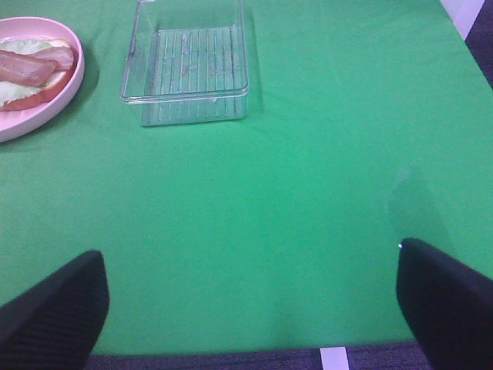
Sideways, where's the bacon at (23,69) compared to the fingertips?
left by 252 millimeters
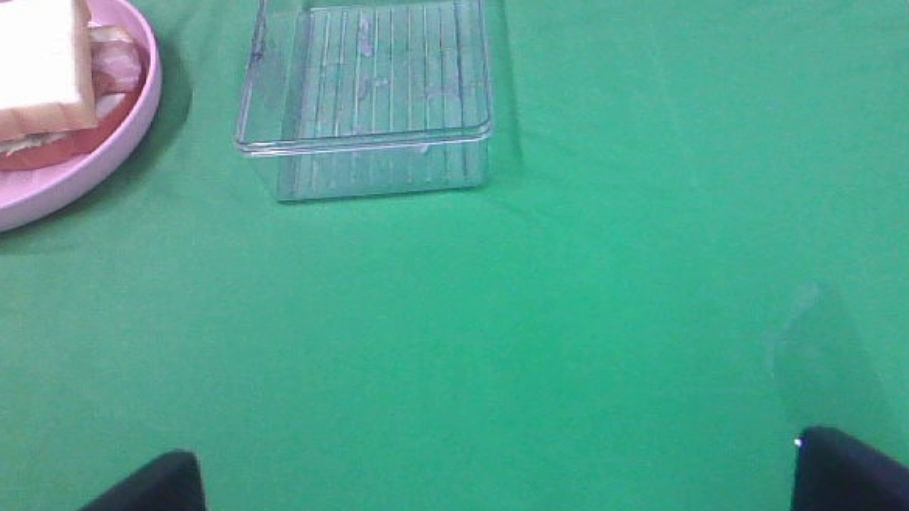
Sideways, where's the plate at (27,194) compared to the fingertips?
left by 232 millimeters
